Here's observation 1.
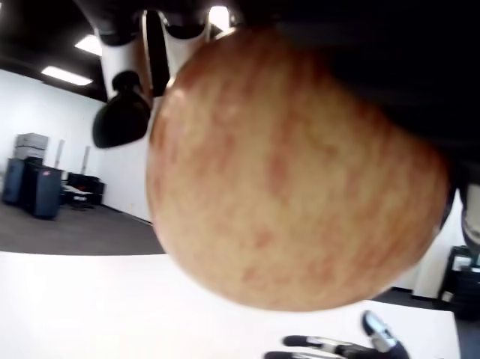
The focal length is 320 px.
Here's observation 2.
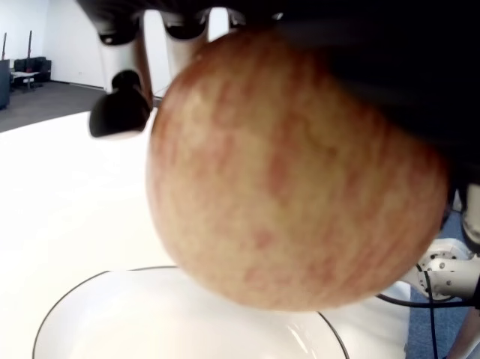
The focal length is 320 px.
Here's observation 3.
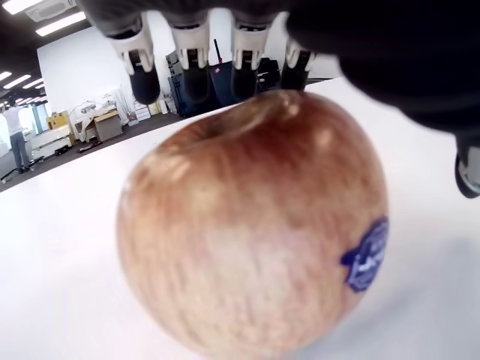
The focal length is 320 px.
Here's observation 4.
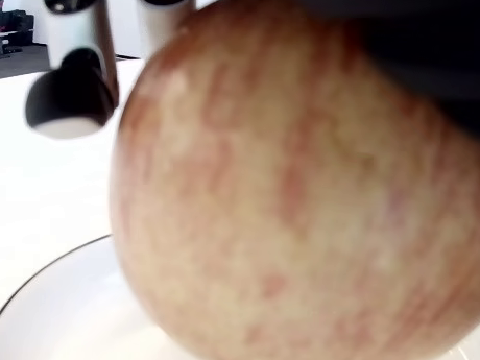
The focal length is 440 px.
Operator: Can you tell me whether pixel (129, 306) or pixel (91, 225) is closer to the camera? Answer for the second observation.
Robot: In the depth comparison of pixel (129, 306) and pixel (91, 225), the closer one is pixel (129, 306).
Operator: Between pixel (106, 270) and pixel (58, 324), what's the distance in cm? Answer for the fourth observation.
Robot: A string stretched from pixel (106, 270) to pixel (58, 324) would measure 3.3 cm.
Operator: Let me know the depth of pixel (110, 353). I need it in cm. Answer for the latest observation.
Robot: The camera's distance to pixel (110, 353) comes out to 14.1 cm.
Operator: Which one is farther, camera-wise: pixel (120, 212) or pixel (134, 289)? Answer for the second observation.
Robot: Of pixel (120, 212) and pixel (134, 289), the more distant from the viewpoint is pixel (120, 212).
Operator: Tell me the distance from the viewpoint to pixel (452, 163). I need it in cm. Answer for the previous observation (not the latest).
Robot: Pixel (452, 163) has a depth from the camera of 17.0 cm.
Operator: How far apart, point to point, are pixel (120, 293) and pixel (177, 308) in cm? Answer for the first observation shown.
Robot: As the crow flies, pixel (120, 293) to pixel (177, 308) is 10.2 cm.
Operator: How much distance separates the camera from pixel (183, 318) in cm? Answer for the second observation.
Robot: Looking through the camera, pixel (183, 318) is about 19.6 cm away.
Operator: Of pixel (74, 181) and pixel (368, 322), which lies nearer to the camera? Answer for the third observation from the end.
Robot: Checking pixel (74, 181) against pixel (368, 322), the one with less depth is pixel (368, 322).
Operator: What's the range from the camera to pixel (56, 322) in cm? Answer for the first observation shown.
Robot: The distance from the camera to pixel (56, 322) is 30.9 cm.
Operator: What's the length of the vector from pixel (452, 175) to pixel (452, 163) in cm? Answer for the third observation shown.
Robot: In the real scene, pixel (452, 175) and pixel (452, 163) are separated by 2.0 cm, point to point.
